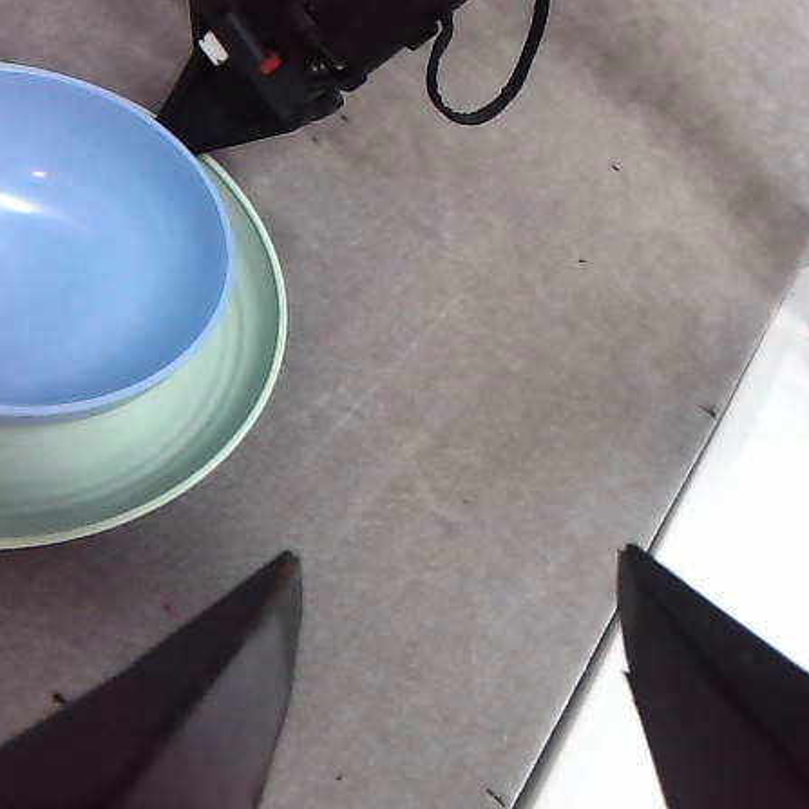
**how far is the bowl at column 33, row 239 in front of gripper along the direction its pointing
Tell me briefly.**
About 200 millimeters, forward only.

**Is the plate at column 140, row 466 still farther away than 200 millimeters along the line the tool tip is pointing? (yes/no)**
no

